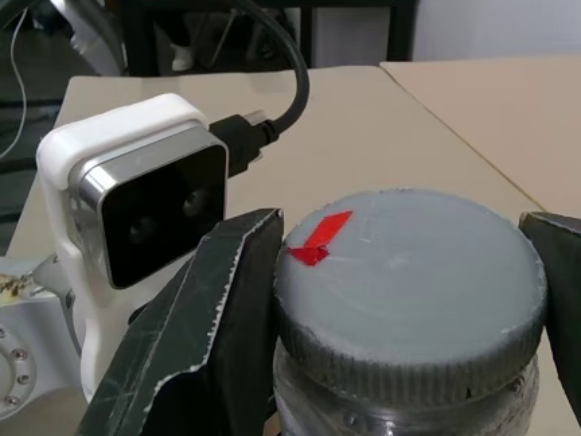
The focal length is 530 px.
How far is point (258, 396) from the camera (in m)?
0.076
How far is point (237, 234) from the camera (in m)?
0.081
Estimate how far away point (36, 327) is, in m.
0.199
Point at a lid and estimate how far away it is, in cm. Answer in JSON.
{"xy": [412, 299], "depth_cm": 8.2}
